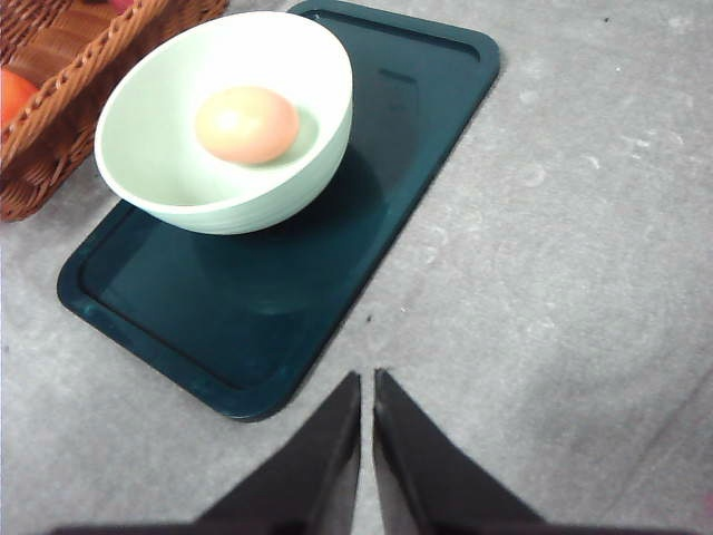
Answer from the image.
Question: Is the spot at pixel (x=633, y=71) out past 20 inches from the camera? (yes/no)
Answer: no

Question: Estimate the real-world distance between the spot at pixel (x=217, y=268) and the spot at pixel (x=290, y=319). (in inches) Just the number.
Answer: 2.2

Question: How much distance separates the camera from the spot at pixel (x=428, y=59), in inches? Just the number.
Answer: 12.5

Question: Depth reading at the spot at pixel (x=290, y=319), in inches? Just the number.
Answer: 9.9

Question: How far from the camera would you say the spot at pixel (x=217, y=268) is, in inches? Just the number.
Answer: 10.8

